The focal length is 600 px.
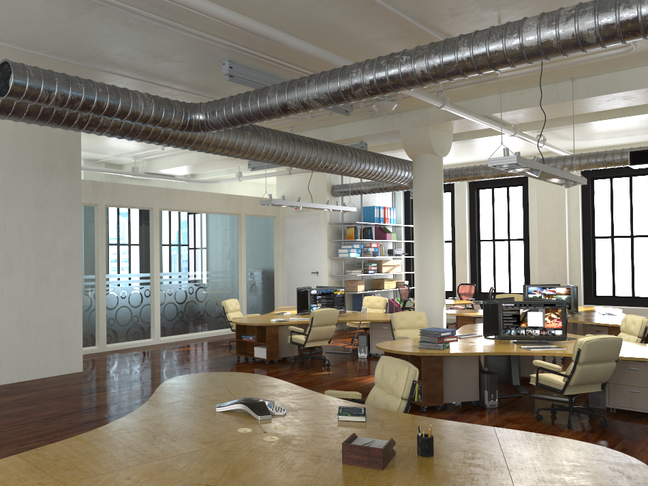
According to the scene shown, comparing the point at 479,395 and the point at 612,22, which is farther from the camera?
the point at 479,395

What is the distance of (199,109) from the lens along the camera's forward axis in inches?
268

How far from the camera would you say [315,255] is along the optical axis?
52.8 ft

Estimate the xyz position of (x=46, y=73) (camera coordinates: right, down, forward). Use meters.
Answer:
(-2.56, -1.59, 5.28)

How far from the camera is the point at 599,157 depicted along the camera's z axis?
12.2 m

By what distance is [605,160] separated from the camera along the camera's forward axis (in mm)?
12103

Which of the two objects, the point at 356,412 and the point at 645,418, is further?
the point at 645,418

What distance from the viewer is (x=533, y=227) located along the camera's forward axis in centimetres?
1684

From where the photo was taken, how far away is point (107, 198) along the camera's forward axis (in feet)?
39.1

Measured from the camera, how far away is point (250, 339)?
10.9 meters

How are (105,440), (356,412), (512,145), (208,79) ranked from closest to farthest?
(105,440) → (356,412) → (208,79) → (512,145)

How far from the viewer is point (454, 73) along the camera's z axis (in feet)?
17.4

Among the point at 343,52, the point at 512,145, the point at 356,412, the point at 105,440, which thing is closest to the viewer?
the point at 105,440

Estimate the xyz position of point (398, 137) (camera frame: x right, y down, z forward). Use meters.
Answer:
(1.36, -1.99, 11.91)

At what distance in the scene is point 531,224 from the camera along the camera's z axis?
16.9 meters

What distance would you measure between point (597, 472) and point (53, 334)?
8.08 metres

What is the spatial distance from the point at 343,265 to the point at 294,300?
1.64m

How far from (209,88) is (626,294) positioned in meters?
18.4

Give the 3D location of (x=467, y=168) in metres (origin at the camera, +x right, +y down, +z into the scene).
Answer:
(2.93, -1.57, 13.49)

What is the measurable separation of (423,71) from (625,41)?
141cm

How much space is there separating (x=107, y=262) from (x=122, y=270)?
1.47ft

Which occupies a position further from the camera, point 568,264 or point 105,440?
point 568,264

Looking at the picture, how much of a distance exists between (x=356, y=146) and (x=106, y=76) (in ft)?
18.2
